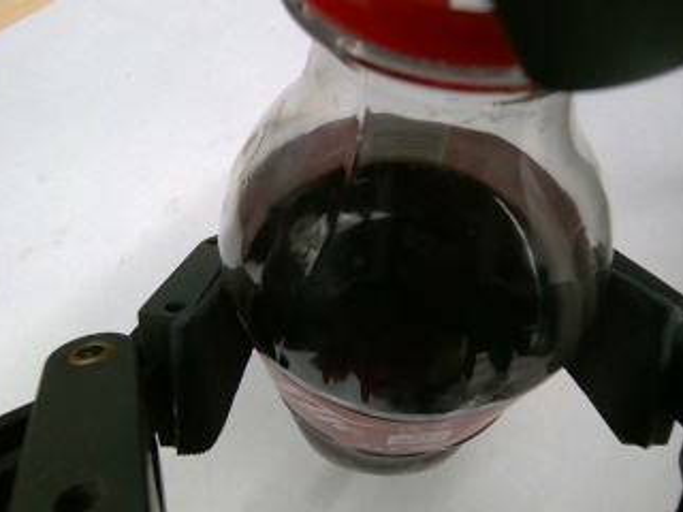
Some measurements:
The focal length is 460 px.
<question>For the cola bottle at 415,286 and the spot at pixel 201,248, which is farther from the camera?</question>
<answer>spot at pixel 201,248</answer>
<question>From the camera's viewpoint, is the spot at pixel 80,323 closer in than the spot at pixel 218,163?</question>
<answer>yes</answer>
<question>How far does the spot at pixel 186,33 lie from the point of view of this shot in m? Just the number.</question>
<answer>0.340</answer>
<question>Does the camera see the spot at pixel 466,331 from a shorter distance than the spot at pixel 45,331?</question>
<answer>yes</answer>
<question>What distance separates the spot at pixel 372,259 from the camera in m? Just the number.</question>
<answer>0.067</answer>
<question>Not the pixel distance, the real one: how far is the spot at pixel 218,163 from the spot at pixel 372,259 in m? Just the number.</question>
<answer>0.233</answer>
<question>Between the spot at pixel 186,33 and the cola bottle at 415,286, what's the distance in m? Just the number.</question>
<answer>0.343</answer>
